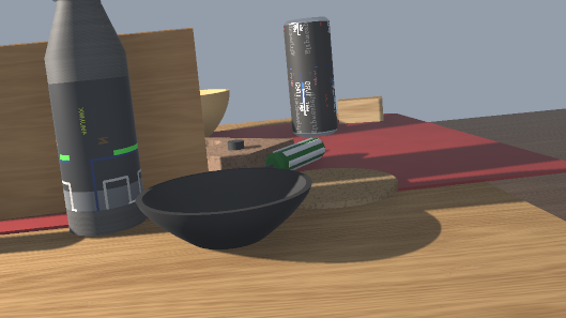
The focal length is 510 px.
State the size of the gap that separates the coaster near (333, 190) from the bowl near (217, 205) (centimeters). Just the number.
1.5

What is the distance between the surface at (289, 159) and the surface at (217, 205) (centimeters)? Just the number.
10.9

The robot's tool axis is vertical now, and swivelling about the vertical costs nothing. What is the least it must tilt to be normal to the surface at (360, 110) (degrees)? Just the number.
90

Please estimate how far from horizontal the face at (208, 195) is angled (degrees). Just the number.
45

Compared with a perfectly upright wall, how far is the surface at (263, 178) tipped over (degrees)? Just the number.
35

